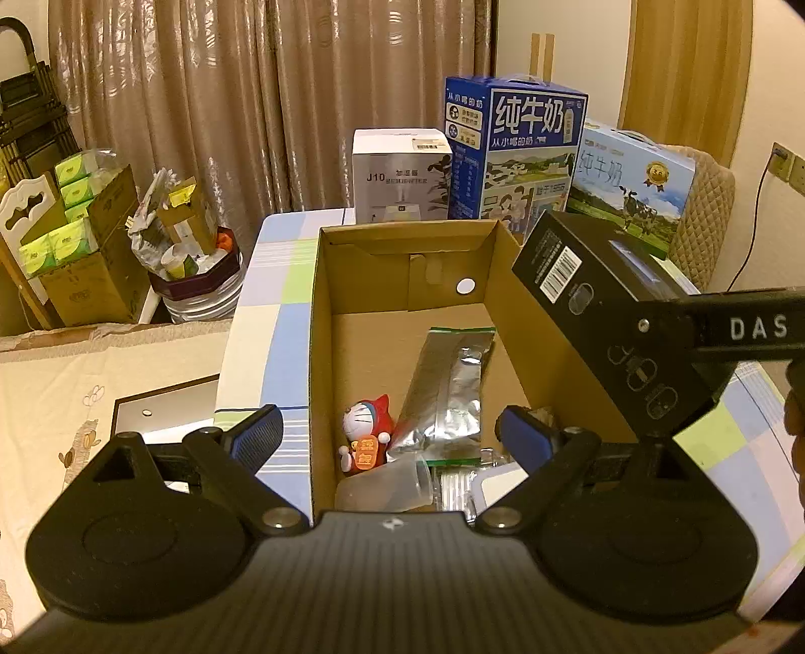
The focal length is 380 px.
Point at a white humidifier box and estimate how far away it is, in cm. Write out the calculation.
Position in the image: (398, 176)
Endpoints: (352, 176), (450, 176)
Size in pixels = 450 - 352 = 98 px
Real size ≈ 13.1 cm
Distance = focal length · real size / size in pixels = 380 · 13.1 / 98 = 50.8 cm
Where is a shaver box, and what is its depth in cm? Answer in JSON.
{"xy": [594, 302], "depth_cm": 15.5}
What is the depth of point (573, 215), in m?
0.19
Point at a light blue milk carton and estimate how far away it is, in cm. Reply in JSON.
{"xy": [634, 186], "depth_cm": 58.1}
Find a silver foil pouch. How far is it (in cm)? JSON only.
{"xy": [448, 388], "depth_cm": 33.7}
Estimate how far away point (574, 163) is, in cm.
54.9
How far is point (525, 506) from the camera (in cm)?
6.2
